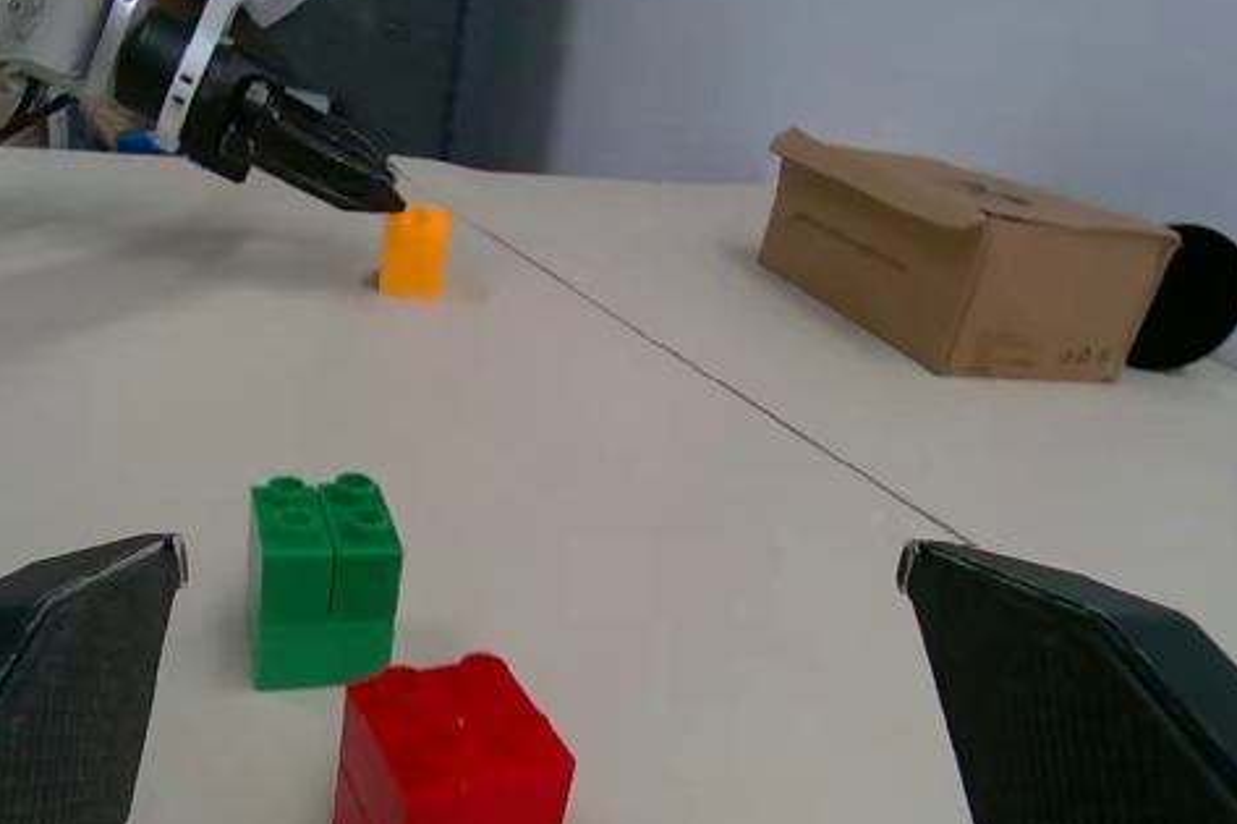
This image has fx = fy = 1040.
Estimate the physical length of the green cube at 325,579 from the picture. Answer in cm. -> 4.7 cm or so.
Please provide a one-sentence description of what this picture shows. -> The picture shows green, red and orange-yellow toy blocks on a pale tabletop, with a cardboard box to the right, a robotic arm at the upper left, and two dark gripper fingers at the lower edges.
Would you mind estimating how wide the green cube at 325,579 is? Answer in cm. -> 3.2 cm wide.
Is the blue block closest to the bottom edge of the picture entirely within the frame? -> The block closest to the bottom edge is red rather than blue, and it is cut off by the frame.
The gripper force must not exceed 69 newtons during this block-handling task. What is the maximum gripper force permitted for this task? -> 69 newtons
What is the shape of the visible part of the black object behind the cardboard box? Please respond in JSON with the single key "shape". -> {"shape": "rounded"}
